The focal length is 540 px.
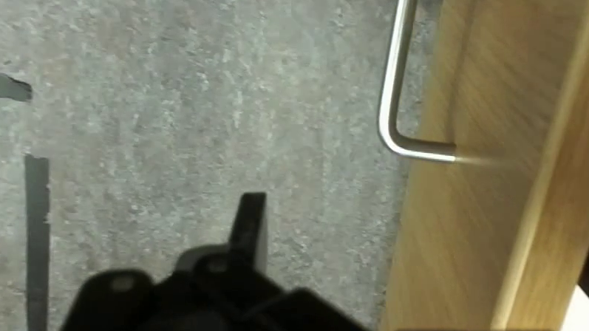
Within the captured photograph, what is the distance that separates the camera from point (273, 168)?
1035 mm

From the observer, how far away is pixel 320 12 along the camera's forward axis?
2.961ft

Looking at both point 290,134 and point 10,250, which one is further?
point 10,250

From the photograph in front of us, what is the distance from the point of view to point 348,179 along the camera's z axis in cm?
103.4

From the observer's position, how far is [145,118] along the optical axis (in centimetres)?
100.4

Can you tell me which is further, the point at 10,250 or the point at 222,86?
the point at 10,250

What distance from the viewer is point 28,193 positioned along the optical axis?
1.089 metres

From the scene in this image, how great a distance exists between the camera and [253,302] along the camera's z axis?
102 mm

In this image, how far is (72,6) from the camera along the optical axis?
3.017 ft

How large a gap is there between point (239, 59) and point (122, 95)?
22.9 centimetres

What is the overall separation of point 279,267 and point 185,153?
310 millimetres

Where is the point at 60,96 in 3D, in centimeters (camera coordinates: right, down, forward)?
(-42.7, -12.7, 99.4)

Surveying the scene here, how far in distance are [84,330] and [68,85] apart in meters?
0.978

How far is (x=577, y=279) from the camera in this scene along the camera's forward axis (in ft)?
0.447

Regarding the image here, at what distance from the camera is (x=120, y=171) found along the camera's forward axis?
1.057 metres

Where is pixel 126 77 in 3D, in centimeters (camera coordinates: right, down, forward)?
(-30.1, -15.7, 97.1)

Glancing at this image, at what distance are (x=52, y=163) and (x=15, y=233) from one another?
19.2 centimetres

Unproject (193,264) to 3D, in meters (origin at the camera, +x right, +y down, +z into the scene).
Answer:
(-0.021, 0.021, 0.118)

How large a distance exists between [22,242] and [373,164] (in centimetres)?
73.9

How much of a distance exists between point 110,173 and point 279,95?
370 millimetres

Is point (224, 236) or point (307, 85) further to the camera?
point (224, 236)
